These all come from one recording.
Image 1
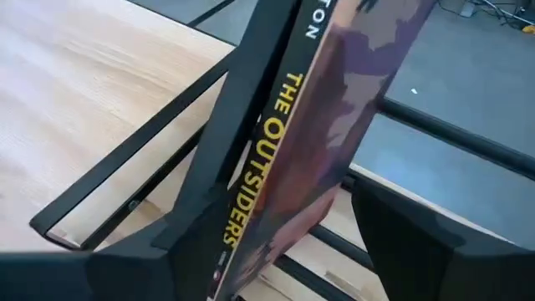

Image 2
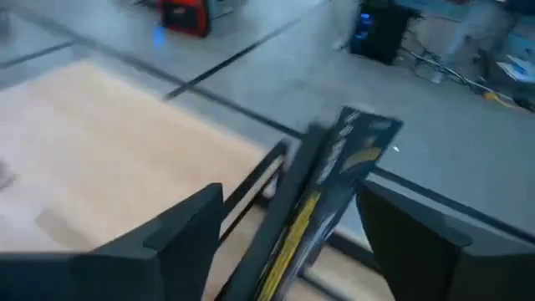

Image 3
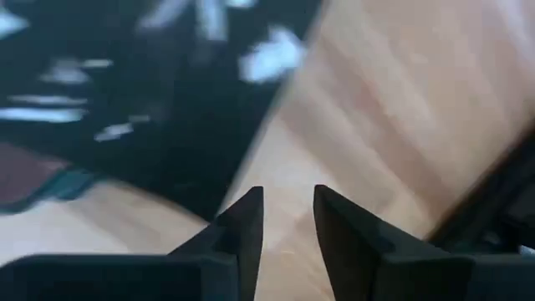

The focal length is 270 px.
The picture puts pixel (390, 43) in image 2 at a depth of 232.0 cm.
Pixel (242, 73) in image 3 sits 13.4 cm from the camera.
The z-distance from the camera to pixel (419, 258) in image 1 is 6.5 cm.
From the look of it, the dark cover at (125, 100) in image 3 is 12.2 cm from the camera.
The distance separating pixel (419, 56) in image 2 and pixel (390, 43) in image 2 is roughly 29.2 cm.
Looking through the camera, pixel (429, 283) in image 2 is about 6.7 cm away.
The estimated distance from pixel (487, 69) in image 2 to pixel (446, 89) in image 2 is 31.8 cm.
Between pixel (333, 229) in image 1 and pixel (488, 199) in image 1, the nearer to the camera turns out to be pixel (333, 229) in image 1.
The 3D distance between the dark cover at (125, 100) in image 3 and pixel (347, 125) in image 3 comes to 11.5 cm.
